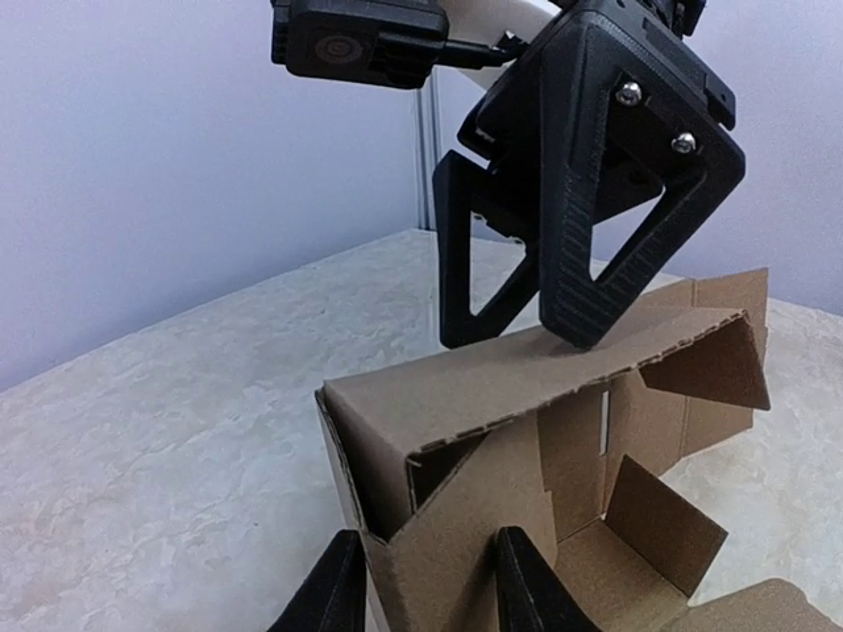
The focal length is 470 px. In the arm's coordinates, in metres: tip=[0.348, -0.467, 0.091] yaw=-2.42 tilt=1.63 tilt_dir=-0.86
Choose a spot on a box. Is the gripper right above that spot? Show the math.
Box: at (686, 389)
Spot straight below the gripper: (428, 546)
Offset right in the image ~ 0.093 m
Offset up in the image ~ 0.058 m
Image right, in the arm's axes = (cos(yaw), sin(yaw)) = (cos(-2.42), sin(-2.42)) = (-0.751, -0.661)
Image up, in the arm's axes = (-sin(yaw), cos(yaw)) = (0.661, -0.751)
Move = offset right * image right + offset up * image up = 0.093 * (-0.751, -0.661) + 0.058 * (0.661, -0.751) = (-0.032, -0.105) m
New position = tip + move = (0.348, -0.467) + (-0.032, -0.105) = (0.316, -0.572) m
Distance to move = sqrt((-0.032)**2 + (-0.105)**2) = 0.110 m
Lined up (within 0.02 m)? 0.110 >= 0.02, so no
